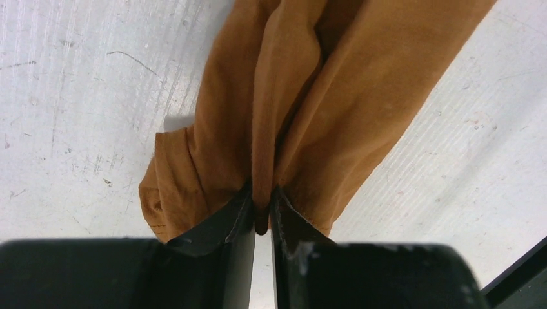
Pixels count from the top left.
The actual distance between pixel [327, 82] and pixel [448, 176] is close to 10.6 cm.
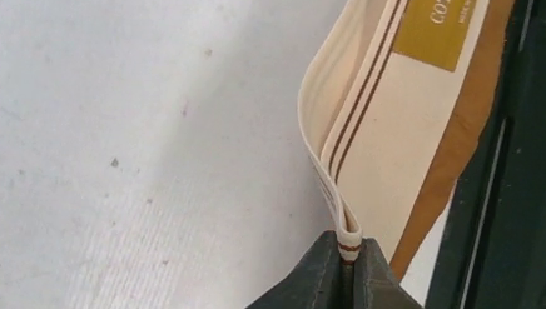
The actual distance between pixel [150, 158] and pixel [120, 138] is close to 2.2 cm.
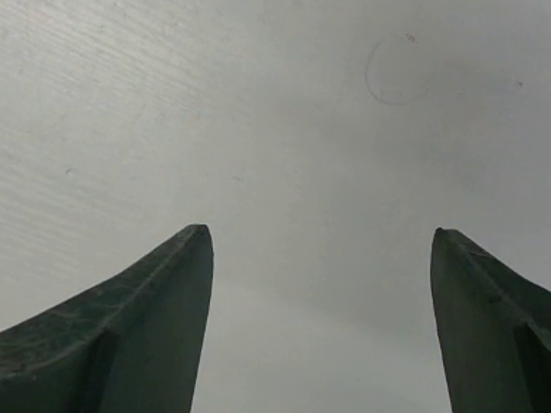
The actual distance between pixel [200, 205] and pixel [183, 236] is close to 12.3 cm.
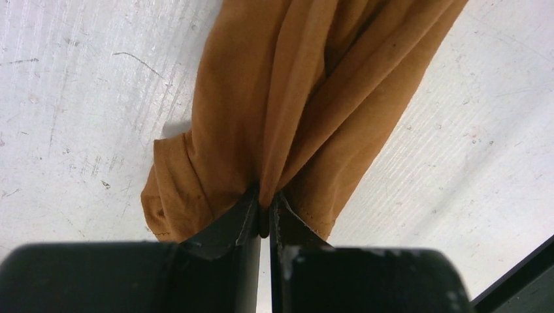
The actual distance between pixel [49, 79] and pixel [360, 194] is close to 15.9 cm.
